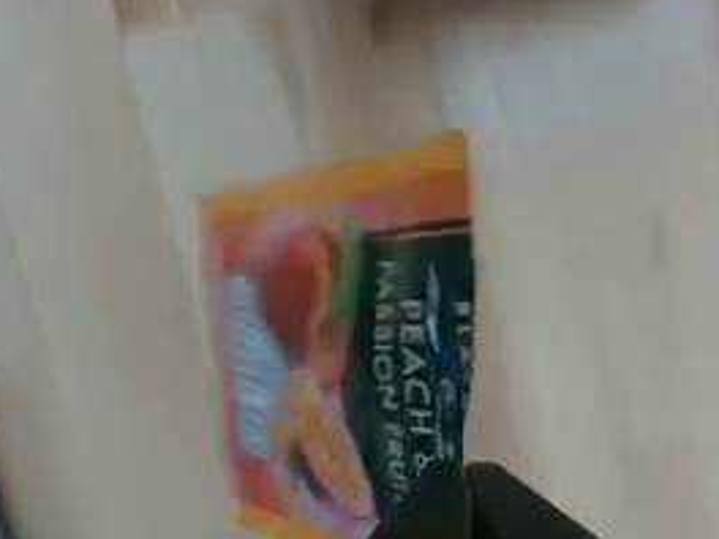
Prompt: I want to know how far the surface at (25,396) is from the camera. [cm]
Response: 24.8 cm.

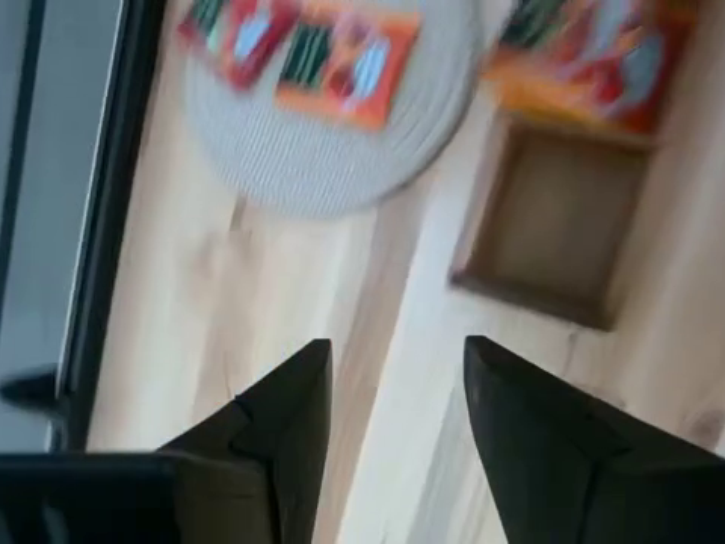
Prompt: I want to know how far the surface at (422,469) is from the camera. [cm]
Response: 29.5 cm.

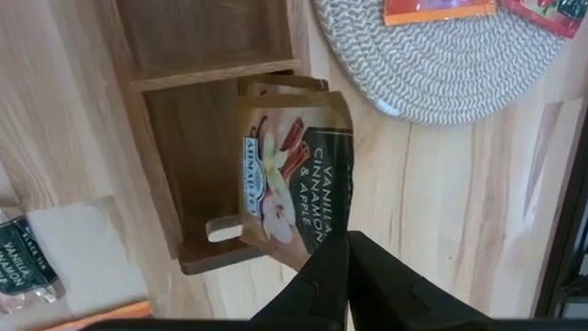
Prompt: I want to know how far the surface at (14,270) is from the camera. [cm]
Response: 20.1 cm.

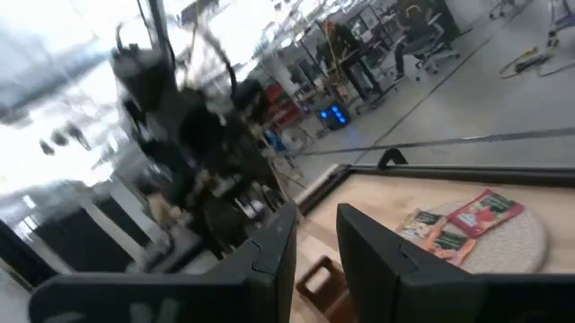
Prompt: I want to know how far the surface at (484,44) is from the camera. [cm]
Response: 396.3 cm.

